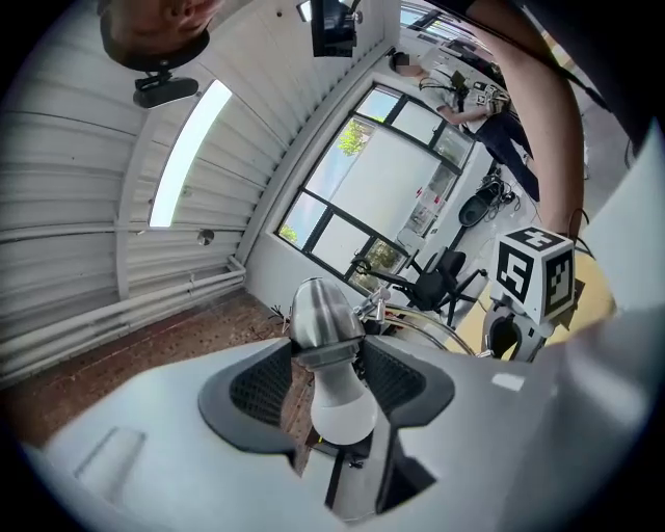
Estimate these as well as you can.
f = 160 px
Which lies at a shorter distance from the camera: pixel column 266, row 310 or pixel column 456, row 230?
(A) pixel column 456, row 230 (B) pixel column 266, row 310

A

How far away from the viewer does pixel column 390, row 159 sit?
(A) 1.43m (B) 2.24m

B

From the camera, how far is pixel column 409, row 139?
(A) 2.08m (B) 3.10m

A

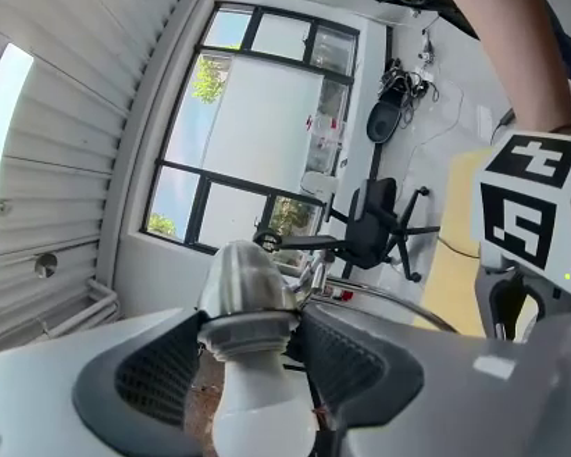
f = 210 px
Which lies at a shorter distance from the camera: pixel column 245, row 204 or pixel column 103, row 92?
(A) pixel column 103, row 92 (B) pixel column 245, row 204

A

How far away from the viewer does pixel column 178, row 210 sit?
(A) 4.87m (B) 2.43m

B

From the camera, how far is pixel column 411, row 103?
(A) 2.52m (B) 1.80m (C) 1.29m

B

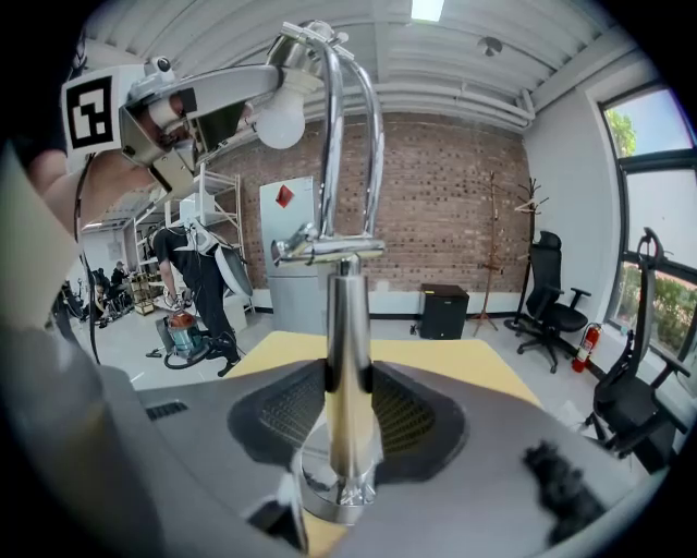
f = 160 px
Which lies at a shorter distance from the camera: pixel column 352, row 231 or pixel column 438, row 319?
(A) pixel column 352, row 231 (B) pixel column 438, row 319

B

How far away from the viewer does pixel column 261, row 214 sit?
(A) 1.36m (B) 2.81m

A

From the camera, how far is pixel column 398, row 335?
(A) 5.96m (B) 3.19m (C) 11.11m (D) 1.71m

D

